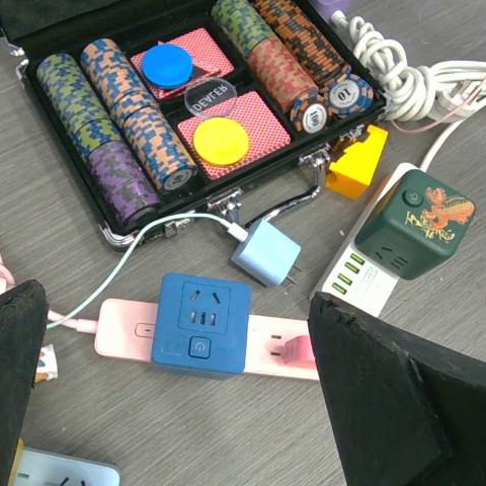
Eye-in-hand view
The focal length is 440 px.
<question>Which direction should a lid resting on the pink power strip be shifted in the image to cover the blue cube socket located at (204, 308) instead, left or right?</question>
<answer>left</answer>
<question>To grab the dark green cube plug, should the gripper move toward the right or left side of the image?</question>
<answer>right</answer>
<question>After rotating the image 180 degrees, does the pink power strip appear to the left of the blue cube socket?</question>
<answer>yes</answer>
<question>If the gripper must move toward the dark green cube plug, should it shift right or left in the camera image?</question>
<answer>right</answer>
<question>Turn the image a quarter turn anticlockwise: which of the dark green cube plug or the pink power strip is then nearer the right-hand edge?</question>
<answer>the pink power strip</answer>
